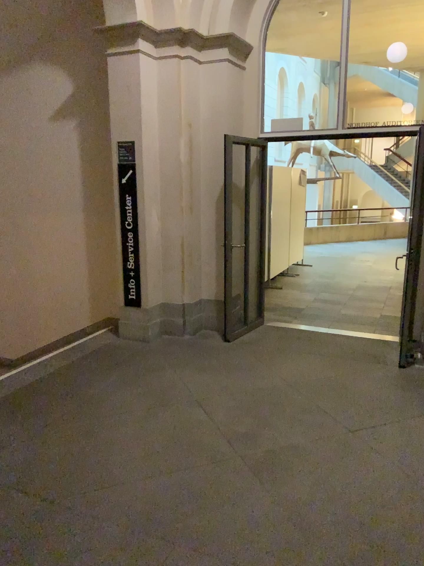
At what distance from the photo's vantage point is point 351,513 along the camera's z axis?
2432 millimetres

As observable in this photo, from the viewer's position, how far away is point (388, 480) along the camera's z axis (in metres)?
2.69

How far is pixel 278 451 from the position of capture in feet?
9.80

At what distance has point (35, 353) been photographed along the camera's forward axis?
15.3 feet

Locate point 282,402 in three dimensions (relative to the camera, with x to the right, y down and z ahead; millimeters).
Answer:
(540, 936, 3643)

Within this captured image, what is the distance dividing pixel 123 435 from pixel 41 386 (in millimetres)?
1133

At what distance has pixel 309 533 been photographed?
2.29m

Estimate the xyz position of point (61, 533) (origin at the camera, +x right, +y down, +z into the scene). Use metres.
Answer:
(-0.74, 1.23, 2.30)

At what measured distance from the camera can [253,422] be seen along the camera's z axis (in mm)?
3346

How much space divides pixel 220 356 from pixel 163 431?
147 centimetres

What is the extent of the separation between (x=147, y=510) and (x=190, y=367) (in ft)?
6.39

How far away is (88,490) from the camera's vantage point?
260 cm

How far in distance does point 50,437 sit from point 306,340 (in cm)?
281

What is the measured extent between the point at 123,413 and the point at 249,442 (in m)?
0.98

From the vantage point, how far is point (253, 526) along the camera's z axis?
2330mm

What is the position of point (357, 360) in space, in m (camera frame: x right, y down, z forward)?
(1.37, 0.75, 4.45)

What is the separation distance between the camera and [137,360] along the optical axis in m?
4.51
